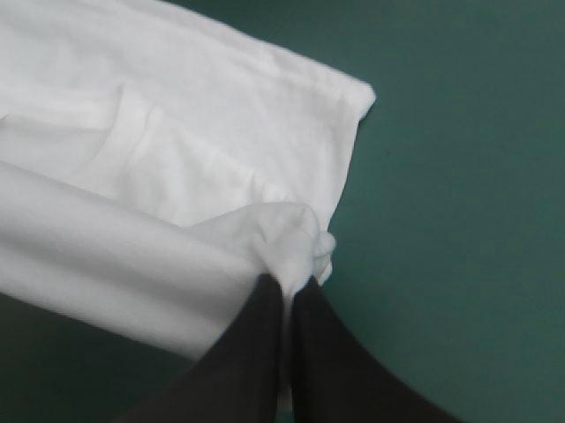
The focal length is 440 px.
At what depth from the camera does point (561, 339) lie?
9.29 inches

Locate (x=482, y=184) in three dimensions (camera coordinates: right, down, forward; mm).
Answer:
(116, -4, 254)

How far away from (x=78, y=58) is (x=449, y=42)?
0.233 m

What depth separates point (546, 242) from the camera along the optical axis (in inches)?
9.69

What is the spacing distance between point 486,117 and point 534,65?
4.4 centimetres

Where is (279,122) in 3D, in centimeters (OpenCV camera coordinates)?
(-0.1, -4.2, 26.6)

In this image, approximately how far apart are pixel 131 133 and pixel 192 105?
0.040 m

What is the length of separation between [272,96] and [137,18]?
0.339 ft

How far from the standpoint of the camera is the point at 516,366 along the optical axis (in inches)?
9.22

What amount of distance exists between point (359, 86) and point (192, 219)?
12.6 cm

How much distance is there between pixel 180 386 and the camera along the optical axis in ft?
0.224

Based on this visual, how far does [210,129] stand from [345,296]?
0.413 feet

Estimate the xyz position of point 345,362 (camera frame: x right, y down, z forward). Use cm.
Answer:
(1.1, 3.0, 7.7)

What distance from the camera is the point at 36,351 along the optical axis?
246mm

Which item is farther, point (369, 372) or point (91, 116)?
point (91, 116)

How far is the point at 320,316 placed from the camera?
0.308 ft

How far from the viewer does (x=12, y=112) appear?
0.266m

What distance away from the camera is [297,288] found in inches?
4.23

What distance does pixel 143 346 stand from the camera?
23.9 cm

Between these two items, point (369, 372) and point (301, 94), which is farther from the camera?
point (301, 94)

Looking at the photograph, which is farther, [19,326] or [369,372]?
[19,326]
